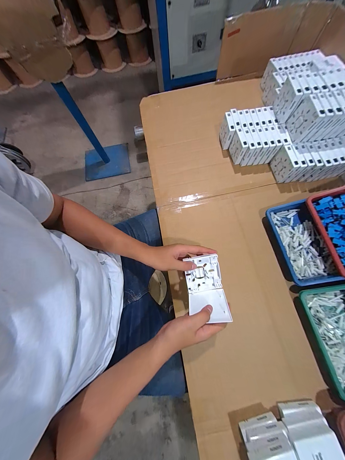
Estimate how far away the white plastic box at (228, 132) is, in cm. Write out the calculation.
Edges: (231, 110), (220, 144)
Physical size ≈ 13.4 cm
Apparent size = √((231 - 220)² + (144 - 110)²) = 36 px
Focal length ≈ 150 px
Depth = focal length × physical size / apparent size = 150 × 13.4 / 36 = 55.8 cm
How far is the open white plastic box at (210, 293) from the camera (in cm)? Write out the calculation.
Edges: (202, 255), (211, 323)
Physical size ≈ 16.4 cm
Apparent size = √((211 - 202)² + (323 - 255)²) = 69 px
Depth = focal length × physical size / apparent size = 150 × 16.4 / 69 = 35.7 cm
